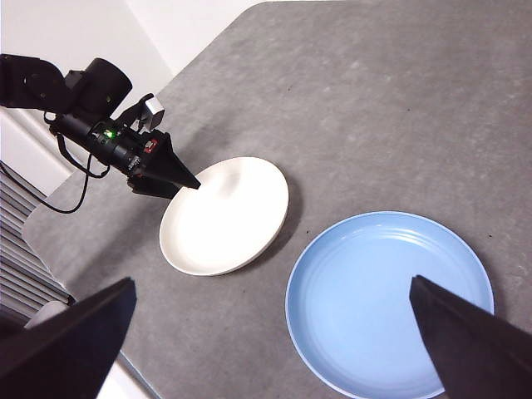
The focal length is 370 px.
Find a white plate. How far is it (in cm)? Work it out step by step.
Location: (220, 224)
Edge pixels: (172, 264), (279, 169)
Size in the image = sqrt((279 - 172)^2 + (264 - 169)^2) = 143 px
Real size: about 19.5 cm
Distance from the camera = focal length * real size / size in the image = 370 * 19.5 / 143 = 50.5 cm
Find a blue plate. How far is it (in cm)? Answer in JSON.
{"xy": [353, 330], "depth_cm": 38.1}
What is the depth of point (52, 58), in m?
1.226
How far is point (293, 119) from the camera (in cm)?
62.7
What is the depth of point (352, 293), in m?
0.403
